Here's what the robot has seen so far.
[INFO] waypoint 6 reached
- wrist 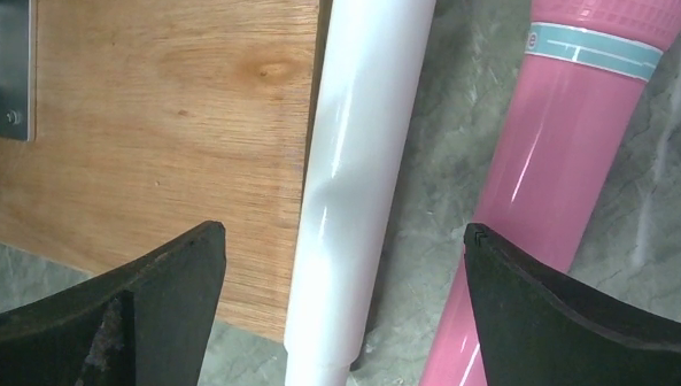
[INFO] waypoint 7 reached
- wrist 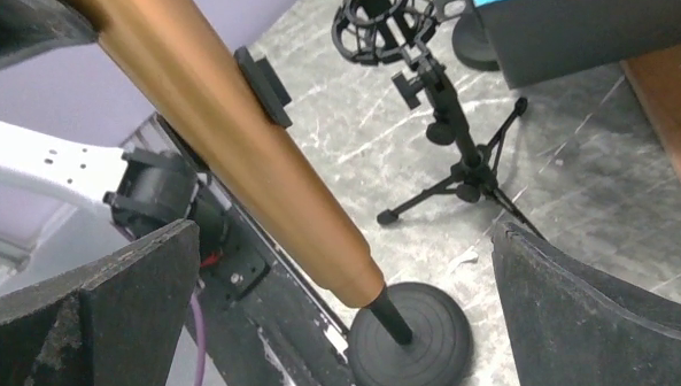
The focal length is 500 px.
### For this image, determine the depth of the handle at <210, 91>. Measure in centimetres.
Approx. 17 cm.

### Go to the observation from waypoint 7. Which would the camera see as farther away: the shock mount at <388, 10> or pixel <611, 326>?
The shock mount at <388, 10>.

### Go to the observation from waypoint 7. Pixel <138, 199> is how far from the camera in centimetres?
Approx. 49 cm.

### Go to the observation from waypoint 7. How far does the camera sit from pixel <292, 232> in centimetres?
Approx. 20 cm.

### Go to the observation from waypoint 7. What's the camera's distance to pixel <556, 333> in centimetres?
Approx. 10 cm.

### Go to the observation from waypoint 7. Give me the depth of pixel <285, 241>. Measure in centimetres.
Approx. 21 cm.

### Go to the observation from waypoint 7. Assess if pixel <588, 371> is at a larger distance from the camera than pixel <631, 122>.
Nope.

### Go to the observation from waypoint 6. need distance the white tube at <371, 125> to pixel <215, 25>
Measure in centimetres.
Approx. 9 cm.

